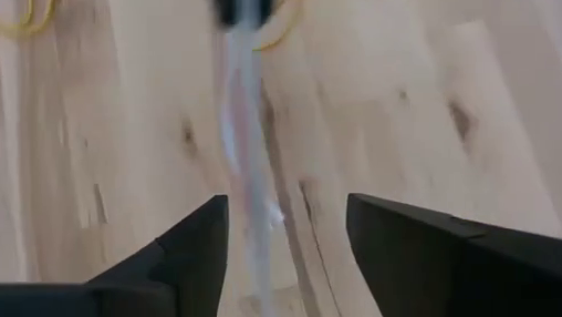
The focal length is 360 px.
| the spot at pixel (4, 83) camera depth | 9.6 in |
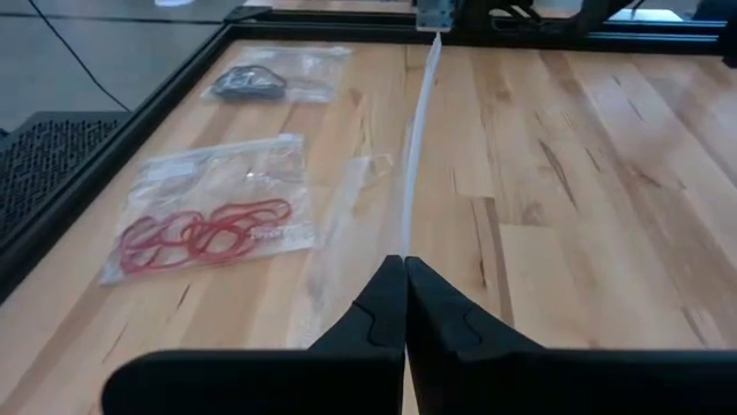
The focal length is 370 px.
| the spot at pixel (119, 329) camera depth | 9.8 in |
